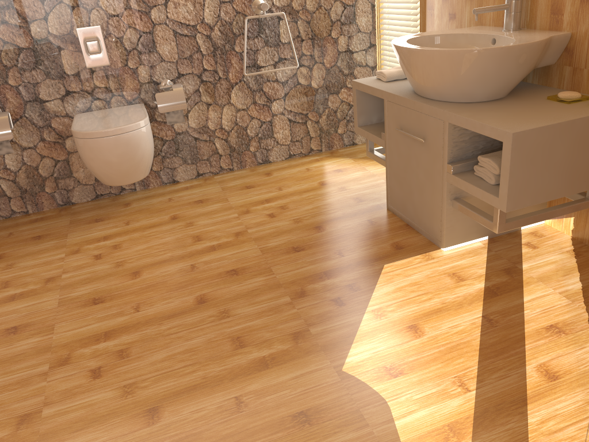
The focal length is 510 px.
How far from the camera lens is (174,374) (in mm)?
1567

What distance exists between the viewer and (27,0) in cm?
249

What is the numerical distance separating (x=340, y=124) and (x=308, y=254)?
1.39 metres

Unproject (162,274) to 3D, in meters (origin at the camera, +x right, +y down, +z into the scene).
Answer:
(-0.55, 0.22, 2.13)

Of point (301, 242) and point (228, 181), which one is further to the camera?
point (228, 181)

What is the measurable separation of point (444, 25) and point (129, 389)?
7.11 feet

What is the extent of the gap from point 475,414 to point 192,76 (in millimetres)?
2294

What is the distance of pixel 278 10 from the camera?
289 cm

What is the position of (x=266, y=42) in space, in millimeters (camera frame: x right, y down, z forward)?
(-164, -1029, 2940)

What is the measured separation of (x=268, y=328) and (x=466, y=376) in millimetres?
643

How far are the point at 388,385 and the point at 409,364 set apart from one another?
0.11 meters

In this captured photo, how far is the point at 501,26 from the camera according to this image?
85.1 inches

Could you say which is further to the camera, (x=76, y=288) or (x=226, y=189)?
(x=226, y=189)

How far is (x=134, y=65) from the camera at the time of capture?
2.76 m

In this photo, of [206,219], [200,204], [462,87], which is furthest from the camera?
[200,204]

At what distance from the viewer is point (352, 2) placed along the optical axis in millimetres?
3018

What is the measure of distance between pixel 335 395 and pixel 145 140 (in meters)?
1.62

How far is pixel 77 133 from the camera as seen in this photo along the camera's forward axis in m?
2.38

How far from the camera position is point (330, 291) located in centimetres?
189

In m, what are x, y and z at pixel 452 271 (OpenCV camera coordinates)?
(0.60, 0.19, 1.92)

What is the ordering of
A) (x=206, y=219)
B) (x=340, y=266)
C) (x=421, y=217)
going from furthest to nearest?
(x=206, y=219) → (x=421, y=217) → (x=340, y=266)

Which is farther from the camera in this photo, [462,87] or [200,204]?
[200,204]

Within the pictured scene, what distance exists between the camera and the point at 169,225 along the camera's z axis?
2.56 m
